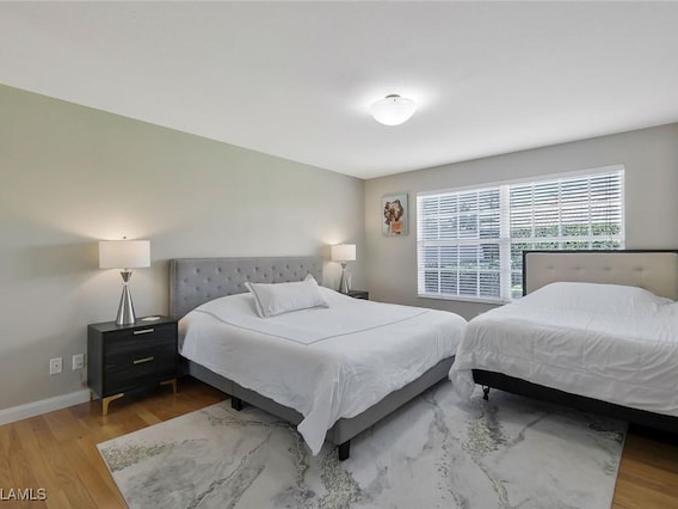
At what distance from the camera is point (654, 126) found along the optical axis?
11.0ft

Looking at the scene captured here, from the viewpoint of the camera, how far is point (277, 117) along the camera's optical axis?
3.12m

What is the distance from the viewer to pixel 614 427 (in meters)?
2.38

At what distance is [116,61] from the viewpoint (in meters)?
2.23

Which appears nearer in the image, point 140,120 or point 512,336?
point 512,336

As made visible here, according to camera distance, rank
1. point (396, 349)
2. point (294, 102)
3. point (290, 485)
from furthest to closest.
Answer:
point (294, 102) > point (396, 349) > point (290, 485)

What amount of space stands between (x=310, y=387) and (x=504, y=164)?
367 centimetres

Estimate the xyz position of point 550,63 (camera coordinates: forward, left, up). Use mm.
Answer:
(2209, -1363, 1223)

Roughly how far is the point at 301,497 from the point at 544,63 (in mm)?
2909

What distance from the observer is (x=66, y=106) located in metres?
2.84

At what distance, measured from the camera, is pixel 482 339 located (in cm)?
266

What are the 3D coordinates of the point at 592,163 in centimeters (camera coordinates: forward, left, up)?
(368, -272, 98)

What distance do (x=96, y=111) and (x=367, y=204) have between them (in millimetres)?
3758

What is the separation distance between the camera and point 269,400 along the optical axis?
2.35 meters

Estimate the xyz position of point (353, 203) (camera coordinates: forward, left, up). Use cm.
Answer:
(556, -24, 81)

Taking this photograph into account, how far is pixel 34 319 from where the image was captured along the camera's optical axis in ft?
8.82

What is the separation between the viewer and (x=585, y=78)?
2397 millimetres

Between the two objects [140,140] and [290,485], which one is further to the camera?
[140,140]

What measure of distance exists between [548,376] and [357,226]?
12.1 feet

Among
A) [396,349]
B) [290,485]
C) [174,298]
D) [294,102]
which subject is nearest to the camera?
[290,485]

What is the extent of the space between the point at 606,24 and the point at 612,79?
77 cm

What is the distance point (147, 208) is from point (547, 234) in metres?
4.30

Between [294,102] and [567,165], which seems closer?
[294,102]
